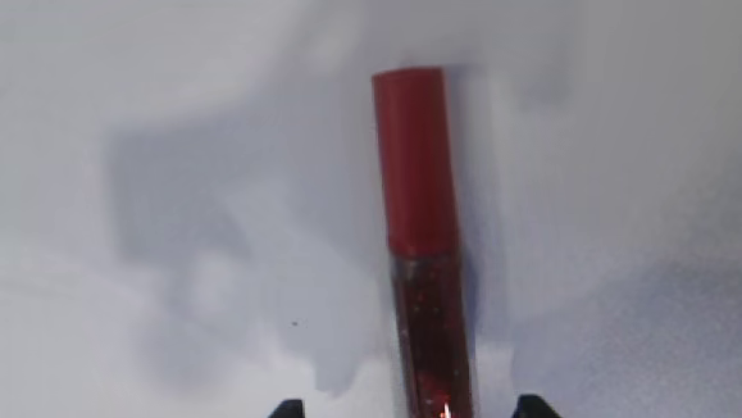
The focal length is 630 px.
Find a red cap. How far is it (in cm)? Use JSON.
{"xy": [418, 167], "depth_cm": 10.9}
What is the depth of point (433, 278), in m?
0.116
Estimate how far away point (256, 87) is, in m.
0.115
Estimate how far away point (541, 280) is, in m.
0.128
